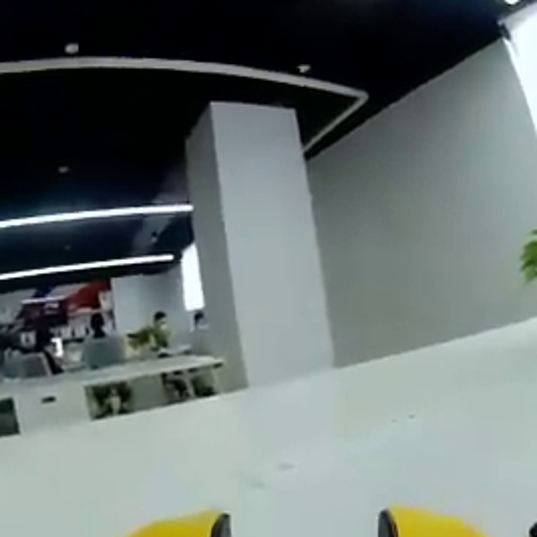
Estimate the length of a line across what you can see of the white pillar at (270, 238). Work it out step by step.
True size ≈ 87.9 cm
Edges: (198, 249), (314, 232)
Apparent size = sqrt((314 - 198)^2 + (249 - 232)^2) = 117 px
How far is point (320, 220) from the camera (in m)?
4.175
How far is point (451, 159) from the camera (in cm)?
266.2
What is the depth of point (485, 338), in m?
1.250
